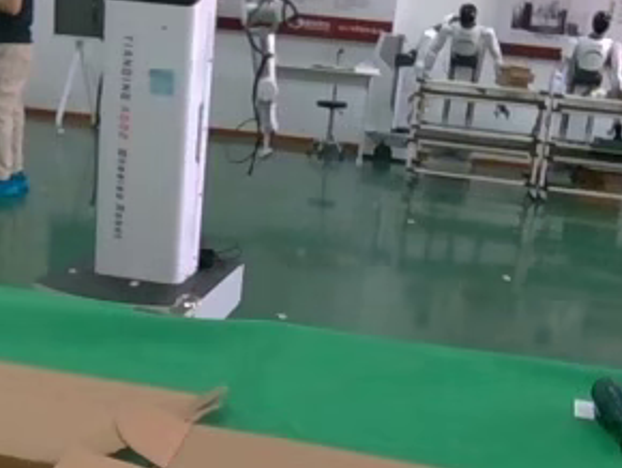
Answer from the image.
What's the z-distance of the surface at <331, 265> from the camera?
a. 1.22m
b. 7.36m
c. 4.05m
d. 2.23m
c.
Less than 3.7m from the camera: is that where the surface at <475, 33> is?
a. No
b. Yes
a.
The surface at <129, 194>: less than 2m from camera?
a. Yes
b. No
b.
